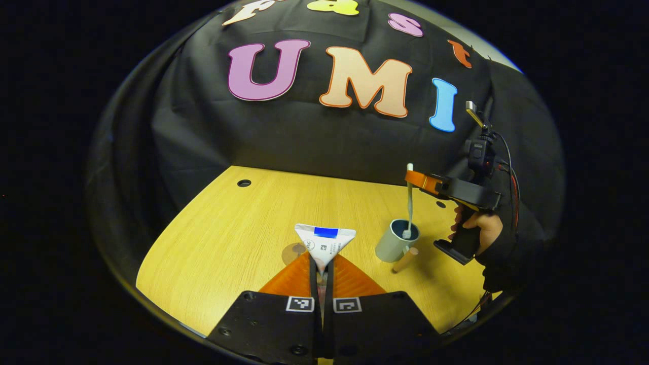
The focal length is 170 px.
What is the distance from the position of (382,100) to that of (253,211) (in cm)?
60.6

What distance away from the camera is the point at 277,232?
382 mm

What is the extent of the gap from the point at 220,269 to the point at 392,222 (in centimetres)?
38.6

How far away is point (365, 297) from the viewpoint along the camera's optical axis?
6.5cm

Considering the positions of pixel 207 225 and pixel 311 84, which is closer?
pixel 207 225

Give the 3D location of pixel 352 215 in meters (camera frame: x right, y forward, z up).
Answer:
(0.085, 0.484, -0.101)

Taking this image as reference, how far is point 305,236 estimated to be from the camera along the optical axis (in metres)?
0.131

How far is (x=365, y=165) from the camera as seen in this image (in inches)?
25.91

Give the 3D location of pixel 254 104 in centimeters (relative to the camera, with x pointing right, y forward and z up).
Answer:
(-26.0, 49.7, 34.6)

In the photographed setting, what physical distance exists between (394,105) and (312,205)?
0.508 metres

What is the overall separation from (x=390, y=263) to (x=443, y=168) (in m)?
0.616

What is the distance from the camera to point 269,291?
7.3 cm

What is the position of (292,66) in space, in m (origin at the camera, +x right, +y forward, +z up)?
(-0.110, 0.404, 0.468)

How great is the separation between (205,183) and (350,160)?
2.262 ft

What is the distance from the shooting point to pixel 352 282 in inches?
3.48

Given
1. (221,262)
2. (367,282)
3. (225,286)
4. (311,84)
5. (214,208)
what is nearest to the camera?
(367,282)

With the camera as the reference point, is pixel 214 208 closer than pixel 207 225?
No

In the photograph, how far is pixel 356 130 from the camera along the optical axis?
566 mm

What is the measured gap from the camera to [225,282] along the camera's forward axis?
224 mm

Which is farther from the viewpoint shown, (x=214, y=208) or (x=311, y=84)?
(x=311, y=84)

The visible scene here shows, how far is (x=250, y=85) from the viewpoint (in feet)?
1.450

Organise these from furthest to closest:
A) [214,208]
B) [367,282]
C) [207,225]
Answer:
1. [214,208]
2. [207,225]
3. [367,282]

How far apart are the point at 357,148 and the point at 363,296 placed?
1.987 feet
